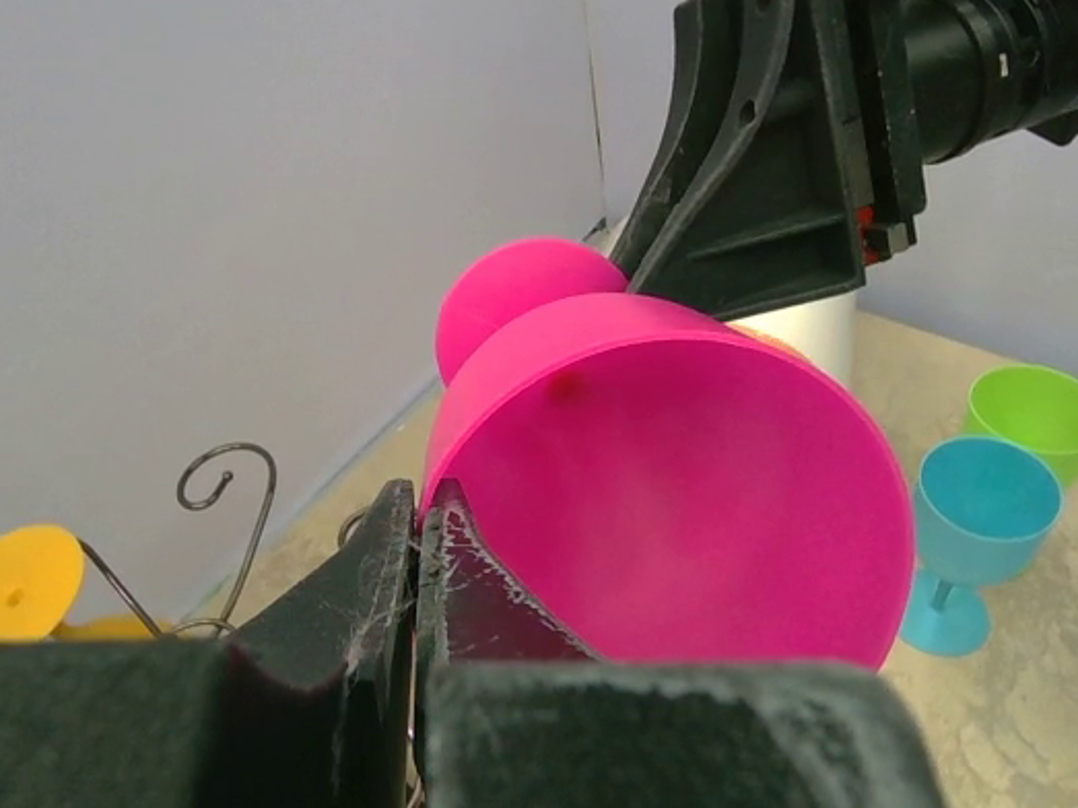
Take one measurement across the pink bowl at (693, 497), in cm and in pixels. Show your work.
Actual span ≈ 8.7 cm
Opposite edges: (445, 392), (904, 599)
Apparent span = √((904 - 445)² + (599 - 392)²) = 504 px
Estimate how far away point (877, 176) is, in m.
0.252
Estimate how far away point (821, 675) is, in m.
0.033
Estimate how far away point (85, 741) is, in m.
0.031
